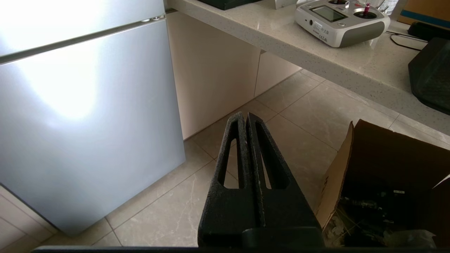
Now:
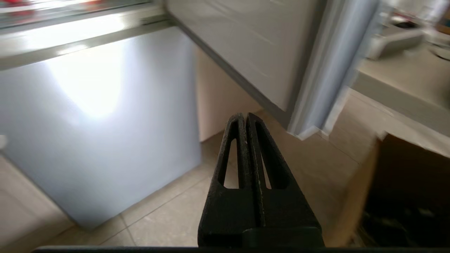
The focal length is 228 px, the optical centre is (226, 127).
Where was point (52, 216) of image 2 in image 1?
[31, 226]
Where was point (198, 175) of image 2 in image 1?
[183, 173]
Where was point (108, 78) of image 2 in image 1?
[84, 79]
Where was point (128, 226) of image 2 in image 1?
[114, 228]
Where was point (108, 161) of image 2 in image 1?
[89, 163]
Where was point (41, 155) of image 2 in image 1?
[16, 160]
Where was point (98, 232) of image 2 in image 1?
[83, 237]
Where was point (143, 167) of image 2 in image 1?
[126, 167]
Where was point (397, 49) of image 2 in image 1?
[362, 39]
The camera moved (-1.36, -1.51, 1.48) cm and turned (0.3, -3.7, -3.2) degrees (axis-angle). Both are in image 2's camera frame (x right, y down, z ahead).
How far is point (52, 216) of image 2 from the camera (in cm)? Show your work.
Same point in image 1: (31, 226)
Lens distortion: small
With the camera's turn undone = (31, 226) rotated by (-0.3, 3.7, 3.2) degrees = (50, 212)
Disparity in y = 212 - 216 = -4 px, too small to triangulate
Estimated depth ≈ 89.5 cm
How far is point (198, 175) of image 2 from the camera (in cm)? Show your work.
Same point in image 1: (183, 173)
Lens distortion: small
With the camera's turn undone = (183, 173) rotated by (-0.3, 3.7, 3.2) degrees = (196, 172)
Disparity in y = 172 - 175 = -3 px, too small to triangulate
Estimated depth ≈ 120.0 cm
